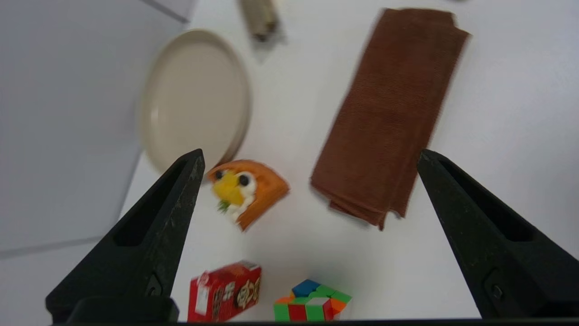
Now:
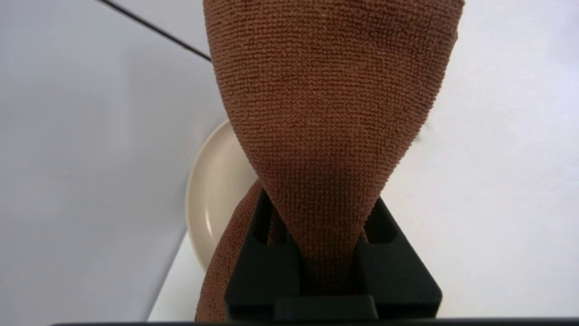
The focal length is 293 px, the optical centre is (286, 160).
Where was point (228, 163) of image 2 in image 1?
[173, 85]
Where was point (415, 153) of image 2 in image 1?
[289, 54]
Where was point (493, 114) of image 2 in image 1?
[335, 16]
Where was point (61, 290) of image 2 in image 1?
[49, 170]
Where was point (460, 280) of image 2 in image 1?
[313, 143]
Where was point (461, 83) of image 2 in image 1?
out of view
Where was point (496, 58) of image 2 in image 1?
out of view
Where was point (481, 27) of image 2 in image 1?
out of view
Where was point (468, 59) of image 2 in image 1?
out of view
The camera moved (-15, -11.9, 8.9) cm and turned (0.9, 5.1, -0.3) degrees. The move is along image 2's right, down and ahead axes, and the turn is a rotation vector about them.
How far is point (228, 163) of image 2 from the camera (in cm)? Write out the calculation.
Match in image 1: (173, 85)
Lens distortion: small
Without the rotation = (173, 85) rotated by (-0.9, -5.1, 0.3) degrees = (143, 86)
Shift in x = 143 - 228 = -85 px
Pixels from centre = 143 - 286 = -143 px
Depth = (focal length × move right - pixels from centre × move ahead) / shift = (293 × (-15) - (-143) × 8.9) / (-85) = (-4395 - (-1272.7)) / (-85) = -3122.3 / (-85) = 36.7 cm
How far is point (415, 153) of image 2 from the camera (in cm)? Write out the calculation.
Match in image 1: (289, 54)
Lens distortion: small
Without the rotation = (289, 54) rotated by (-0.9, -5.1, 0.3) degrees = (263, 59)
Shift in x = 263 - 415 = -152 px
Pixels from centre = 263 - 286 = -23 px
Depth = (focal length × move right - pixels from centre × move ahead) / shift = (293 × (-15) - (-23) × 8.9) / (-152) = (-4395 - (-204.7)) / (-152) = -4190.3 / (-152) = 27.6 cm
